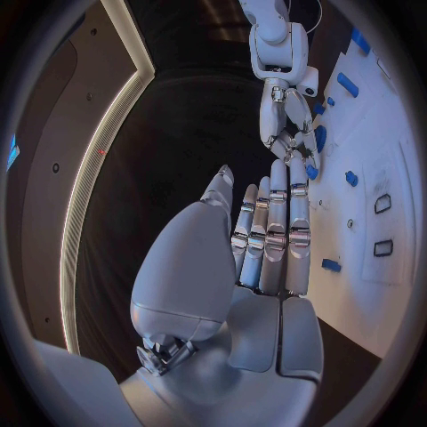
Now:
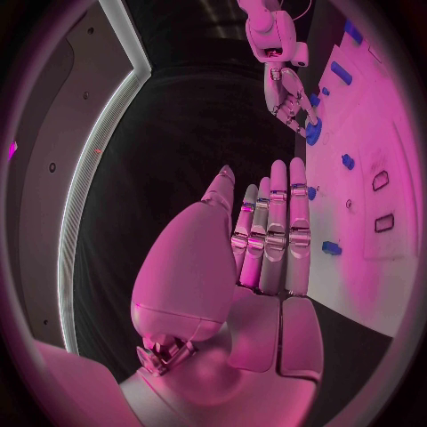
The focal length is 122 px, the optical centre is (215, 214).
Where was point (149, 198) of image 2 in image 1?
[151, 201]
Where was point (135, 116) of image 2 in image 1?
[138, 117]
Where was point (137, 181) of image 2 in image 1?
[139, 184]
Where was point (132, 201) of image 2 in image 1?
[134, 203]
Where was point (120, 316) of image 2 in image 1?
[121, 316]
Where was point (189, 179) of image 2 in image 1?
[191, 183]
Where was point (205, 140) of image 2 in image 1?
[207, 143]
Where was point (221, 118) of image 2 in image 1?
[223, 122]
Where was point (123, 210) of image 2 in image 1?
[125, 212]
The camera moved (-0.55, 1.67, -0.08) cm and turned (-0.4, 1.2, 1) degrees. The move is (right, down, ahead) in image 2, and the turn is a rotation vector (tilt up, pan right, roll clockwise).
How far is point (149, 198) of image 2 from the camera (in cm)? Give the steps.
Same point in image 1: (151, 201)
Lens distortion: too large to triangulate
Depth by eye ≈ 68.5 cm
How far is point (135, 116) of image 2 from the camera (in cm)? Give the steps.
Same point in image 1: (138, 117)
Lens distortion: too large to triangulate
Depth by eye ≈ 86.7 cm
